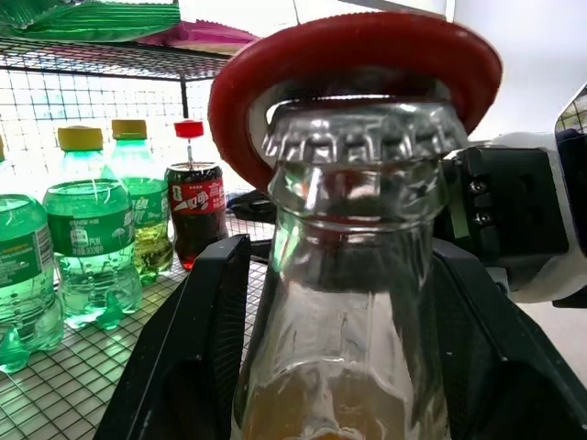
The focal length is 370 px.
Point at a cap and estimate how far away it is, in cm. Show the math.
Location: (78, 137)
Opposite edges: (80, 126), (80, 150)
Apparent span = 150 - 126 = 24 px
True span ≈ 1.9 cm
Depth = focal length × true span / apparent span = 370 × 1.9 / 24 = 29.3 cm
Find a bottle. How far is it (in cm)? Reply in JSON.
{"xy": [88, 205], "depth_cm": 26.6}
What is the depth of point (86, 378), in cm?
24.8
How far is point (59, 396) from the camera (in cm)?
23.3
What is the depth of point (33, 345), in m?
0.259
